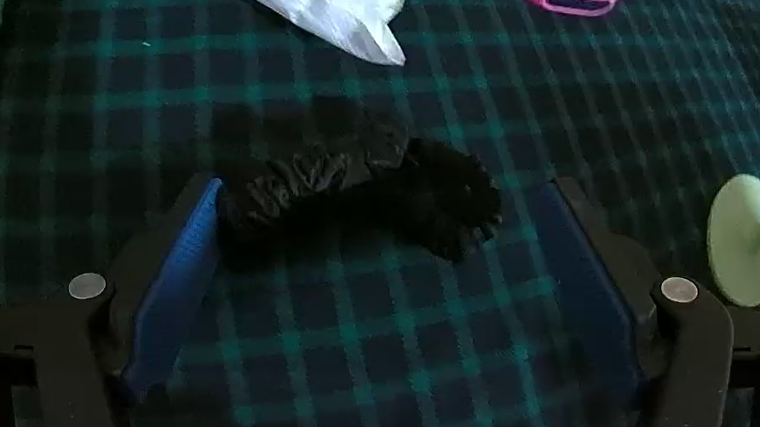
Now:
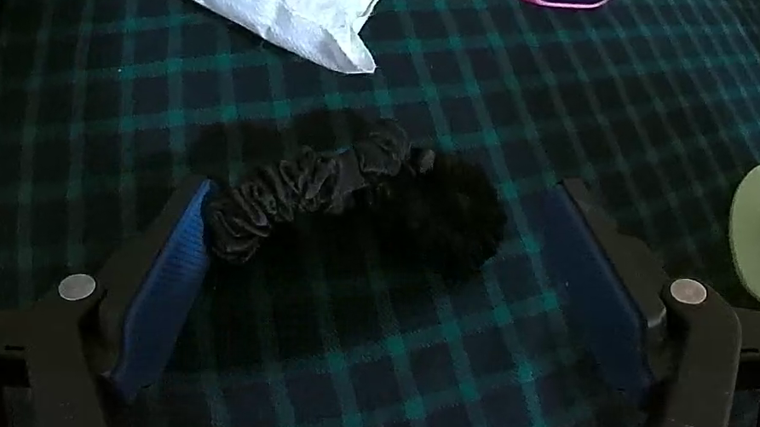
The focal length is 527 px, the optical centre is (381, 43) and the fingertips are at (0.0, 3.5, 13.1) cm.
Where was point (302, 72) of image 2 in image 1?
[323, 58]
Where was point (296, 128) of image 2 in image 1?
[314, 113]
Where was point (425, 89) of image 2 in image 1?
[437, 80]
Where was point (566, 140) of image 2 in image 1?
[564, 137]
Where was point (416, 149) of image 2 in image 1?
[417, 141]
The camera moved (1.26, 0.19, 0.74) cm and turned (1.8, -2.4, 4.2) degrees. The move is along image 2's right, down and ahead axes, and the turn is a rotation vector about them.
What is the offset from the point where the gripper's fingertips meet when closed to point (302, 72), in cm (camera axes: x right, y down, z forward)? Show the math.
Match in image 1: (323, 58)
Lens distortion: small
With the camera's turn undone = (323, 58) rotated by (-1.8, 2.4, -4.2) degrees = (347, 78)
Parallax in x = 347 - 302 = 45 px
Pixels from centre = 347 - 381 = -34 px
Depth = (focal length * move right - pixels from centre * move ahead) / parallax = (527 * 1.26 - (-34) * 0.74) / 45 = (664.02 - (-25.16)) / 45 = 689.18 / 45 = 15.3 cm
Right of the camera = (x - centre x) * depth / focal length = (302 - 381) * 15.3 / 527 = -2.3 cm
Down from the camera = (y - centre y) * depth / focal length = (72 - 43) * 15.3 / 527 = 0.8 cm
Offset = (right, down, depth) - fingertips = (-2.3, 0.8, 15.3) - (0.0, 3.5, 13.1) = (-2.3, -2.7, 2.2) cm
Between the fingers? no
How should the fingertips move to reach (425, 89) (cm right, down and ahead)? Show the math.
Match in image 1: (437, 80)
Lens distortion: small
With the camera's turn undone = (437, 80) rotated by (-1.8, 2.4, -4.2) degrees = (463, 92)
Parallax in x = 463 - 425 = 38 px
Pixels from centre = 463 - 381 = 82 px
Depth = (focal length * move right - pixels from centre * move ahead) / parallax = (527 * 1.26 - 82 * 0.74) / 38 = (664.02 - 60.68) / 38 = 603.34 / 38 = 15.9 cm
Right of the camera = (x - centre x) * depth / focal length = (425 - 381) * 15.9 / 527 = 1.3 cm
Down from the camera = (y - centre y) * depth / focal length = (89 - 43) * 15.9 / 527 = 1.4 cm
Offset = (right, down, depth) - fingertips = (1.3, 1.4, 15.9) - (0.0, 3.5, 13.1) = (1.3, -2.1, 2.8) cm
Between the fingers? no
